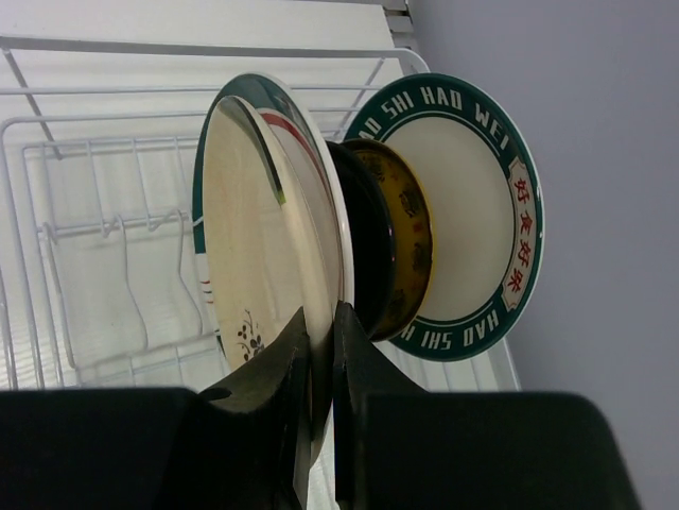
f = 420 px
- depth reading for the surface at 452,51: 19.0 inches
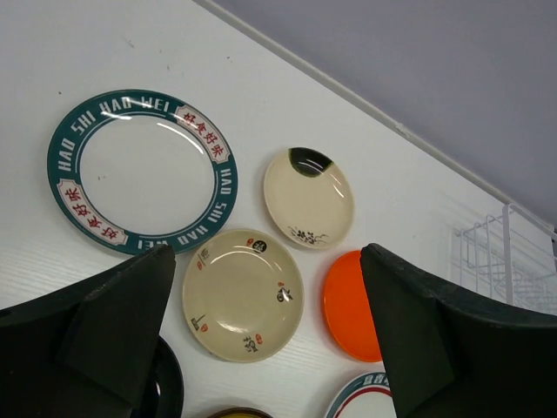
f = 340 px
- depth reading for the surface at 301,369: 16.1 inches
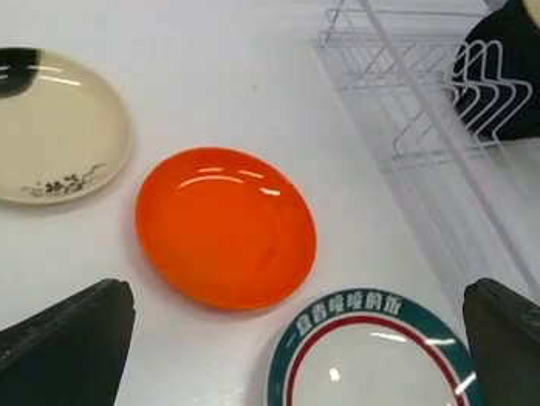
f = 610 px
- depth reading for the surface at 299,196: 21.0 inches
